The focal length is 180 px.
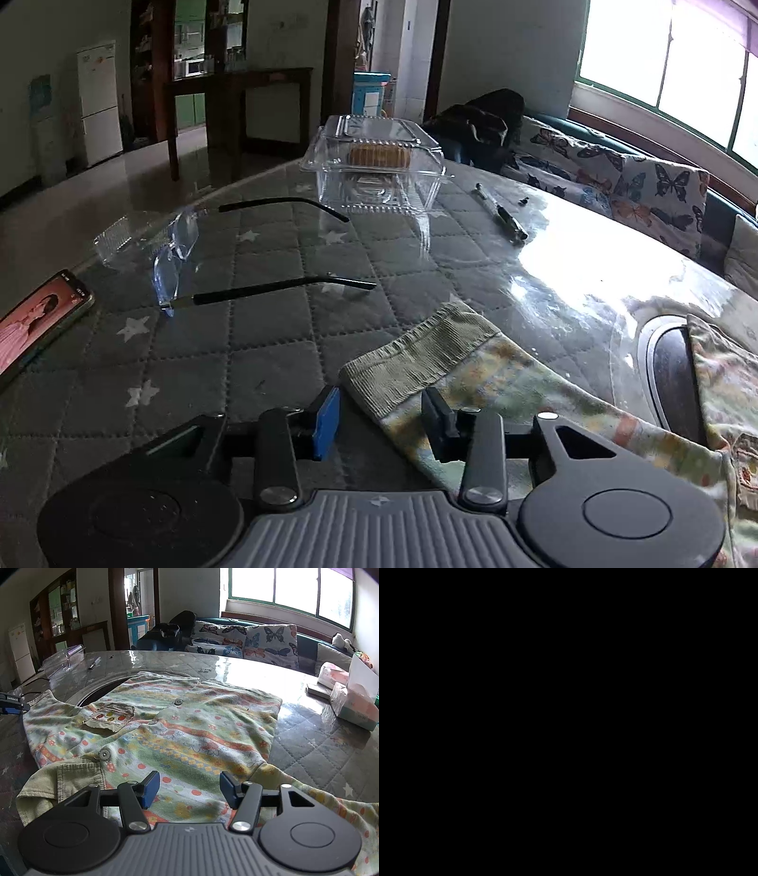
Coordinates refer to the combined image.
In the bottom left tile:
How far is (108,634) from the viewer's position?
2.28 meters

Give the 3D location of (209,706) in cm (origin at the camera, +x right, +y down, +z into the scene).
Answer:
(3.3, -4.3, 28.6)

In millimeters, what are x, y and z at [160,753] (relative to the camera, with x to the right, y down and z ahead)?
(-35, 24, 206)

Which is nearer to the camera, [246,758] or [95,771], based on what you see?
[95,771]

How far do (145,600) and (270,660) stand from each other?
3.60 metres

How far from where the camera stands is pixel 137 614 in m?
3.33

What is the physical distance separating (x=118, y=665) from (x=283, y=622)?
7.281 ft

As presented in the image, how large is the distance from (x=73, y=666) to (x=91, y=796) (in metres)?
0.66

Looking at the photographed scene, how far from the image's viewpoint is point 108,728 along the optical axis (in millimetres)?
246

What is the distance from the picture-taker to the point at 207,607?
1670mm

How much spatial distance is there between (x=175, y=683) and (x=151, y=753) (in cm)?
21.0

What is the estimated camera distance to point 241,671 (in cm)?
42.8

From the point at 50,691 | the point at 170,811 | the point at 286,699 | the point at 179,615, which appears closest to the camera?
the point at 170,811

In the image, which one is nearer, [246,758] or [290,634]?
[246,758]

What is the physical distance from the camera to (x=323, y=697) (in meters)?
0.34

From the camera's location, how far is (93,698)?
33.9 centimetres

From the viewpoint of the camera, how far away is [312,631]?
1.53 m
